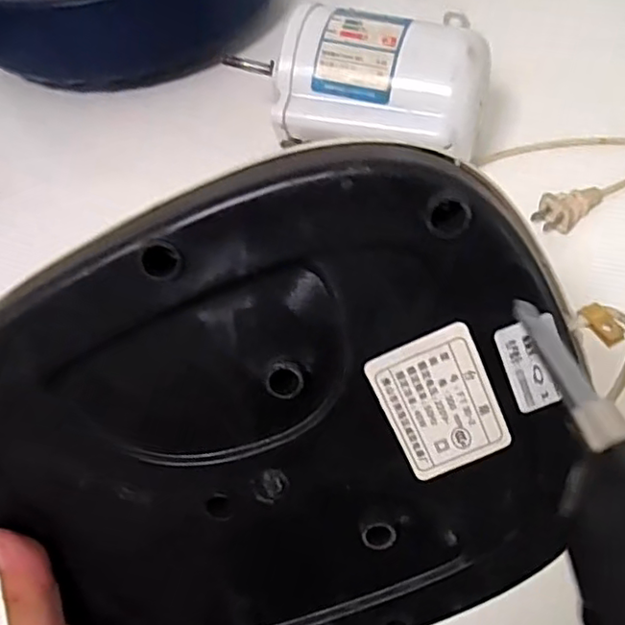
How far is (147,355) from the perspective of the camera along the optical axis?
19.5 cm

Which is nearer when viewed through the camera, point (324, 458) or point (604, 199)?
point (324, 458)

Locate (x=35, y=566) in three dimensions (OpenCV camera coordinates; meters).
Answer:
(-0.098, 0.091, 0.224)

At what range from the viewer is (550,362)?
19.1 centimetres

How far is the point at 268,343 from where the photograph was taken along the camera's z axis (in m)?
0.20

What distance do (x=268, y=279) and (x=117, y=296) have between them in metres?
0.04

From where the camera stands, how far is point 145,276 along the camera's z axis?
0.607ft

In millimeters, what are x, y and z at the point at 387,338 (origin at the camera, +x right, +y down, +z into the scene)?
(24, 8, 191)

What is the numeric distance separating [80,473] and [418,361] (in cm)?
12.3

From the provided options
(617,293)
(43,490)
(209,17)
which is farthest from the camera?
(209,17)

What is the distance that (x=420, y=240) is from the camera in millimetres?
179

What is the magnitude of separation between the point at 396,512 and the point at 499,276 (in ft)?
0.31

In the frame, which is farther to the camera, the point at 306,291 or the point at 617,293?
the point at 617,293

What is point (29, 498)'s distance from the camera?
8.72 inches

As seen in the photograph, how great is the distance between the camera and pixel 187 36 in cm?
56.5

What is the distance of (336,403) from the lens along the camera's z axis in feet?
0.65

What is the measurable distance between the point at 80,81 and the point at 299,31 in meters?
0.26

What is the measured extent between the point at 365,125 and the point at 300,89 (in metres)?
0.05

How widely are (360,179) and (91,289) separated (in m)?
0.09

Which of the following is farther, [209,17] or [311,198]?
[209,17]

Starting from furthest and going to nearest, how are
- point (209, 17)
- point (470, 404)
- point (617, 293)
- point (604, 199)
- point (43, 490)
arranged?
point (209, 17)
point (604, 199)
point (617, 293)
point (43, 490)
point (470, 404)

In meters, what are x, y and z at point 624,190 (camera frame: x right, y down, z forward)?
(0.224, -0.087, 0.427)

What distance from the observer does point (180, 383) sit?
0.20 meters
